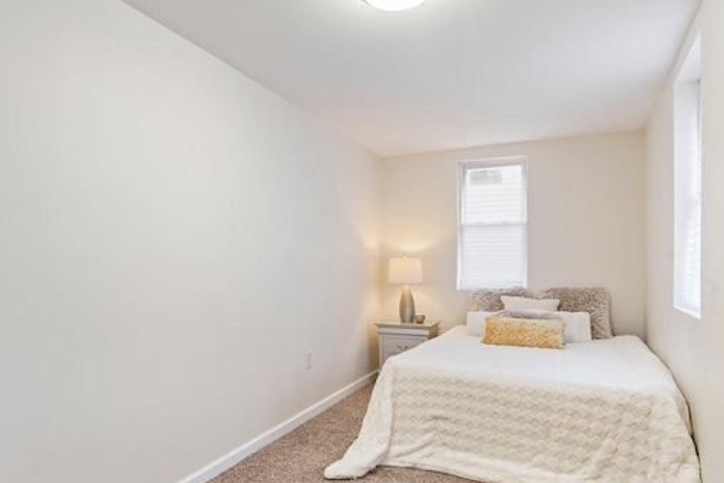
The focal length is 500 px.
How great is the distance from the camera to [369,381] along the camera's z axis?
4627mm

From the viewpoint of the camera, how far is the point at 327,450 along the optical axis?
9.64 feet

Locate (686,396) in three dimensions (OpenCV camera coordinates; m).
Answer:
(1.56, 0.75, 2.49)

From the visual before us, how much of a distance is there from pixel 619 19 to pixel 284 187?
6.65 ft

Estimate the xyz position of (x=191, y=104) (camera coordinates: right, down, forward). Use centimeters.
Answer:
(-86, -69, 252)

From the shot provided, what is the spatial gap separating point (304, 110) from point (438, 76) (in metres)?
1.04

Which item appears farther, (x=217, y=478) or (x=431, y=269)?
(x=431, y=269)

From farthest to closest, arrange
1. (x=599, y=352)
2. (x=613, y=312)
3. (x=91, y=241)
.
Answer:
(x=613, y=312) → (x=599, y=352) → (x=91, y=241)

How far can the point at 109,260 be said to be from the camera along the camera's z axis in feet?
6.61

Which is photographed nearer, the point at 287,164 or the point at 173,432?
the point at 173,432

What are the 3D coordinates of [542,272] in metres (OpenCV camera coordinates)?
(1.58, 0.28, 4.53)

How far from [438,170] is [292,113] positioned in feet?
6.12

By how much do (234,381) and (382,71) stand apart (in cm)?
195

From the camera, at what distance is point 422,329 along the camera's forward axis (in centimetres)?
441

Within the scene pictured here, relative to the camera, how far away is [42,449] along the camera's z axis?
5.54 ft

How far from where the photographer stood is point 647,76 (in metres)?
3.11

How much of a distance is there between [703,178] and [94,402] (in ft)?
8.68

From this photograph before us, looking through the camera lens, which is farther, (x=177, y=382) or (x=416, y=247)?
(x=416, y=247)

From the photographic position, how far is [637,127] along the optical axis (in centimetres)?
423

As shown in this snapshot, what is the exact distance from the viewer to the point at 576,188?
4470 mm

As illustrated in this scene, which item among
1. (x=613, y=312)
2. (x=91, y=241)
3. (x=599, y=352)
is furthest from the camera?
(x=613, y=312)

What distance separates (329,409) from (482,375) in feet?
4.89

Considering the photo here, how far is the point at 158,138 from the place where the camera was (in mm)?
2300
